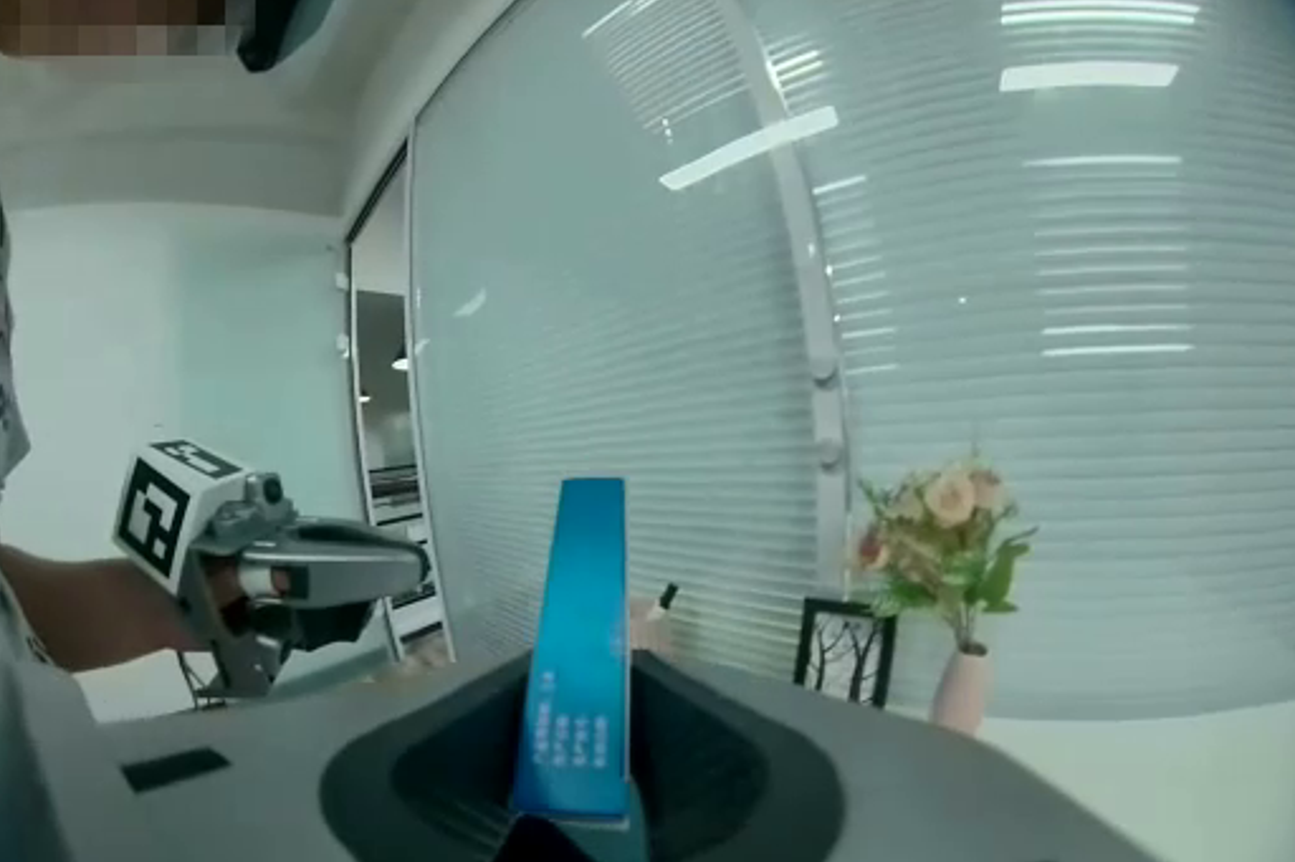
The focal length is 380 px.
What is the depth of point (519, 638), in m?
0.91
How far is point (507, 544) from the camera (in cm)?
87.9
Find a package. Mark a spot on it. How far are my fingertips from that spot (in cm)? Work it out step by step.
Where the fingertips would meet: pixel (572, 639), depth ≈ 10.7 cm
Package: pixel (580, 658), depth ≈ 9.0 cm
Ahead = object depth − fingertip depth = 9.0 − 10.7 = -1.7 cm
Right of the fingertips ≈ 0.3 cm
Down from the fingertips ≈ -0.3 cm
Distance = √(ahead² + right² + down²) = √((-1.7)² + 0.3² + (-0.3)²) = 1.8 cm
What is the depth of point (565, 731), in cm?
7.7
